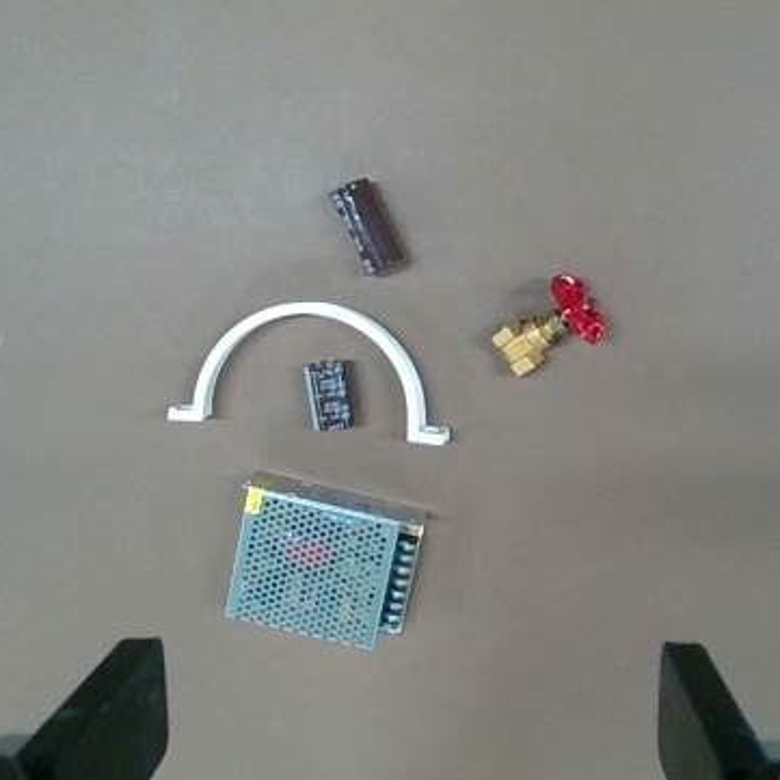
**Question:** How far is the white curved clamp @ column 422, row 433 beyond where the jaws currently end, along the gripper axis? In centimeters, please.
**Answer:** 42.3 cm

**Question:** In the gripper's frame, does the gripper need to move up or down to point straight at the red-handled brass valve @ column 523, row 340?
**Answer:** Up

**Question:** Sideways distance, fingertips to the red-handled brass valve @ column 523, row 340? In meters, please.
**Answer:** Right 0.050 m

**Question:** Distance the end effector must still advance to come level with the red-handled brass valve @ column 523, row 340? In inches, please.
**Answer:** 16.3 in

